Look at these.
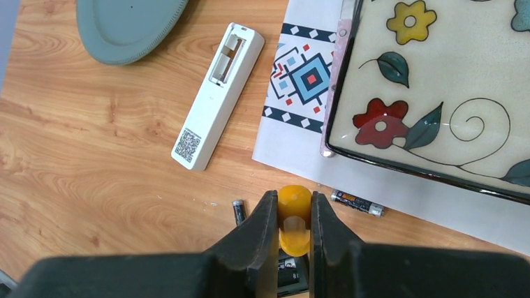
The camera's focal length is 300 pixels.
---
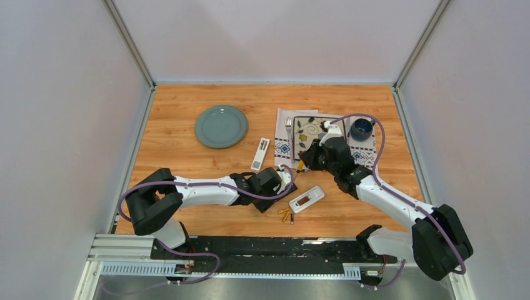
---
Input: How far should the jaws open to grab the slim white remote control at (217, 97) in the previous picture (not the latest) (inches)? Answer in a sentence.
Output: To grasp the slim white remote control at (217, 97) in the previous picture (not the latest), the gripper must open about 1.6 inches.
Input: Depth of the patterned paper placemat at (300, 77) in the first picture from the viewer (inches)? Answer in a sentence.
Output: The patterned paper placemat at (300, 77) in the first picture lies at roughly 10.6 inches from the camera.
